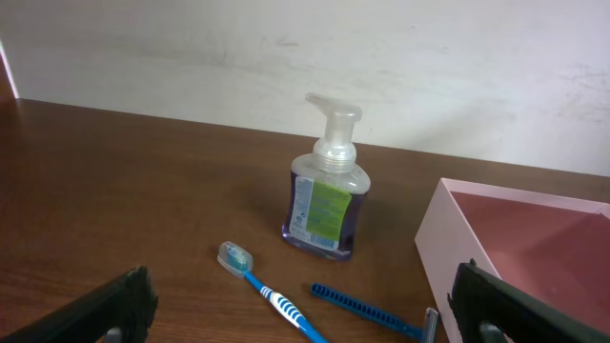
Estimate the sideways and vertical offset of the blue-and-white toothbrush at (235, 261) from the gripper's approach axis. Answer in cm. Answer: left by 6.8 cm and down by 13.7 cm
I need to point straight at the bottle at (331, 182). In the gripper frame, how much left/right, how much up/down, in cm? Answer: right by 2.4 cm and down by 6.4 cm
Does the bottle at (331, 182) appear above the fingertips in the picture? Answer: yes
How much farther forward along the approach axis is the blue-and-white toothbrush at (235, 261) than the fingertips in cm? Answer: about 15.9 cm
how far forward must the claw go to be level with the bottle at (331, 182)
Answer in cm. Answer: about 18.6 cm
